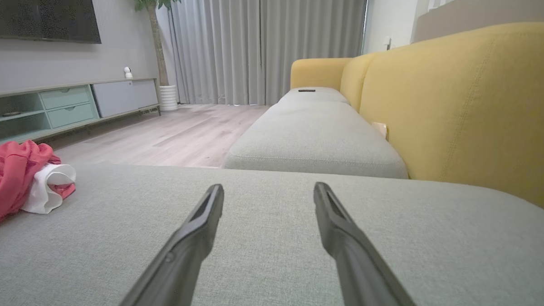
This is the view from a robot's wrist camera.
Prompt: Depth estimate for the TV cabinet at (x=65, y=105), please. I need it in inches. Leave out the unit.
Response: 72.6

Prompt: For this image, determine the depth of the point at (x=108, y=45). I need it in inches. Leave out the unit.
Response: 104.7

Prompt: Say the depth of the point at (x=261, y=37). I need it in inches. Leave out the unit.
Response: 142.6

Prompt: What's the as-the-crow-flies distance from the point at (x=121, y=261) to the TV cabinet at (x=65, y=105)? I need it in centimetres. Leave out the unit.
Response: 233.3

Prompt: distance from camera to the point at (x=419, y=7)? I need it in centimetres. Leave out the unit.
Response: 152.1

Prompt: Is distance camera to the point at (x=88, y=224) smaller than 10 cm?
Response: Nope

